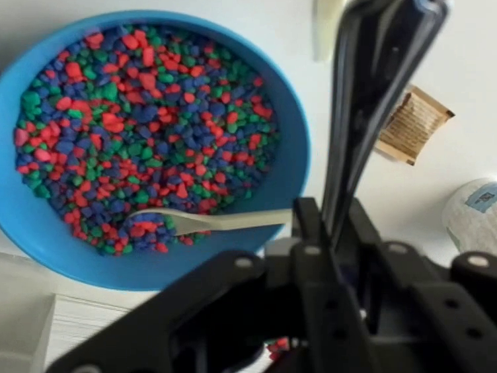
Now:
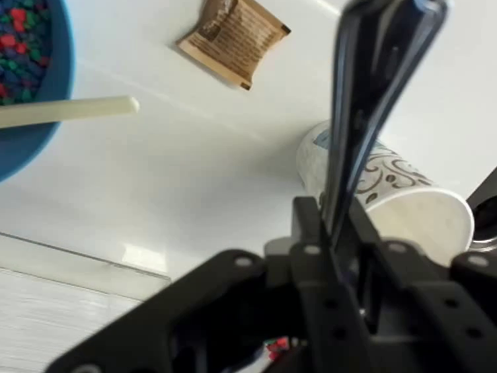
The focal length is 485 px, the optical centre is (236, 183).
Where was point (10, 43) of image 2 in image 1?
[244, 158]
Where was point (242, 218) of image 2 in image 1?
hidden
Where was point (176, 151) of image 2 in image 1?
hidden
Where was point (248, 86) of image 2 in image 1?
[413, 162]
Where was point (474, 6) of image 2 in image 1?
out of view
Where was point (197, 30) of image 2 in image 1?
hidden
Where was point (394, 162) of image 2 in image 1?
out of view
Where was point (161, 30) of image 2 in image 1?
hidden
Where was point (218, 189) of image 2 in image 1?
hidden
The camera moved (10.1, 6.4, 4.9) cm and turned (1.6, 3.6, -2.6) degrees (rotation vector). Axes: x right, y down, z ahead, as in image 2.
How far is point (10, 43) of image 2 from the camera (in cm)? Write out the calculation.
Match in image 1: (244, 158)
Lens distortion: small
With the camera's turn undone = (244, 158) rotated by (-1.6, -3.6, 2.6) degrees = (214, 171)
Disparity in x = 214 − 10 = 204 px
Pixels from centre = 214 − 236 = -22 px
Depth = (focal length × move right − pixels from centre × move ahead) / disparity = (485 × 10.1 − (-22) × 4.9) / 204 = (4898.5 − (-107.8)) / 204 = 5006.3 / 204 = 24.5 cm
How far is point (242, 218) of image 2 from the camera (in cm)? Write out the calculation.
Match in image 1: hidden, so can't triangulate
Estimated depth ≈ 39.6 cm
